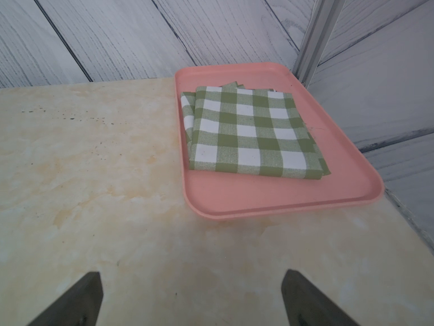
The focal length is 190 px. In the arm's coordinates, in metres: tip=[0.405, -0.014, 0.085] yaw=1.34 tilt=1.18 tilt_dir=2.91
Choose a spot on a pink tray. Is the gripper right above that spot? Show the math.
Pink tray: pixel (272, 197)
Where the gripper would land: (195, 300)
Error right in the image ≈ 0.081 m
Error up in the image ≈ 0.085 m
Image right, in the arm's axes = (cos(yaw), sin(yaw)) = (cos(1.34), sin(1.34)) = (0.229, 0.973)
Image up, in the arm's axes = (-sin(yaw), cos(yaw)) = (-0.973, 0.229)
Move = error right * image right + error up * image up = 0.081 * (0.229, 0.973) + 0.085 * (-0.973, 0.229) = (-0.064, 0.098) m
Target = tip + move = (0.405, -0.014) + (-0.064, 0.098) = (0.341, 0.084) m
Distance to move = sqrt((-0.064)^2 + 0.098^2) = 0.117 m
Lined up (within 0.02 m)? 0.117 >= 0.02, so no
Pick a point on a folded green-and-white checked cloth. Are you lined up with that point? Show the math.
Folded green-and-white checked cloth: pixel (251, 133)
Where the gripper would land: (195, 300)
Error right in the image ≈ 0.071 m
Error up in the image ≈ 0.165 m
Image right, in the arm's axes = (cos(yaw), sin(yaw)) = (cos(1.34), sin(1.34)) = (0.229, 0.973)
Image up, in the arm's axes = (-sin(yaw), cos(yaw)) = (-0.973, 0.229)
Move = error right * image right + error up * image up = 0.071 * (0.229, 0.973) + 0.165 * (-0.973, 0.229) = (-0.144, 0.107) m
Target = tip + move = (0.405, -0.014) + (-0.144, 0.107) = (0.261, 0.093) m
Distance to move = sqrt((-0.144)^2 + 0.107^2) = 0.179 m
Lined up (within 0.02 m)? 0.179 >= 0.02, so no
